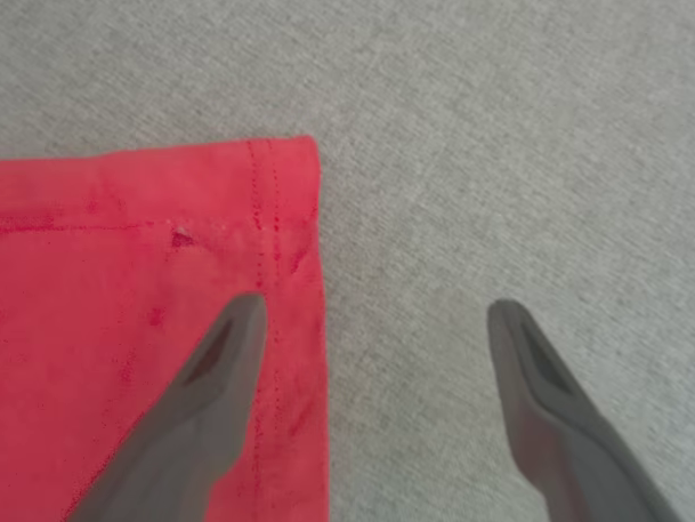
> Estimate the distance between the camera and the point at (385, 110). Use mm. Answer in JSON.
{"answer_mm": 163}
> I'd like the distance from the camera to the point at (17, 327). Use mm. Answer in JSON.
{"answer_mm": 135}
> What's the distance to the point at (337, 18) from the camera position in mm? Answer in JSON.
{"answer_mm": 166}
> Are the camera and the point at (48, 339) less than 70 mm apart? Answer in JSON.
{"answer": false}
